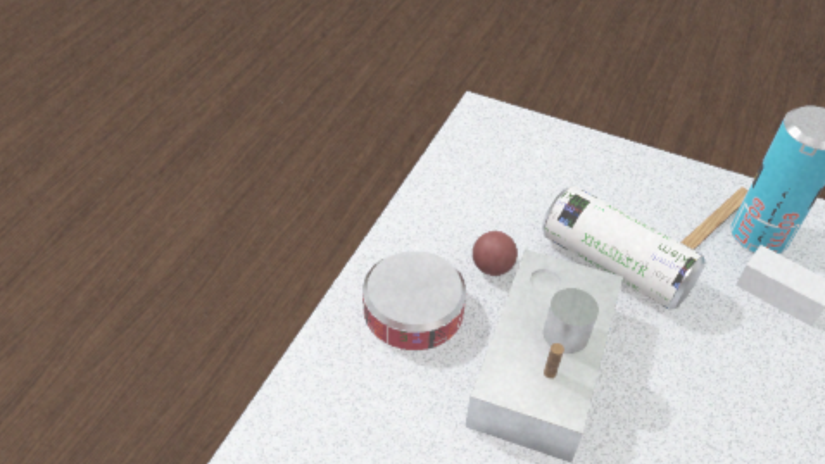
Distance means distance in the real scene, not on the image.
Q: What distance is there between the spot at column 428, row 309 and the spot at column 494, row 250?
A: 8.5 cm
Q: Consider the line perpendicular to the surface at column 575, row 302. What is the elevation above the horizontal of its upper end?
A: 90°
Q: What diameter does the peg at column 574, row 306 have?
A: 3.5 cm
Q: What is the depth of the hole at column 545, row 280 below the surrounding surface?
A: 0.3 cm
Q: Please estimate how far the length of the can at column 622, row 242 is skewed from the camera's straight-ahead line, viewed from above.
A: 52°
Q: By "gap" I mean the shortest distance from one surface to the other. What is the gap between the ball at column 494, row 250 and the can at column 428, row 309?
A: 2.4 cm
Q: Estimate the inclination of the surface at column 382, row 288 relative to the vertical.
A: 90°
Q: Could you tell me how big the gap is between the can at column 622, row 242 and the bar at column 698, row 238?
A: 3.8 cm
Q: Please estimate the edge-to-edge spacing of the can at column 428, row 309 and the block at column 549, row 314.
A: 3.2 cm
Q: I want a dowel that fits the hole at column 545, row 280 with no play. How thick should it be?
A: 2.5 cm
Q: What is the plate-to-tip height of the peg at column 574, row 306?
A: 3.5 cm
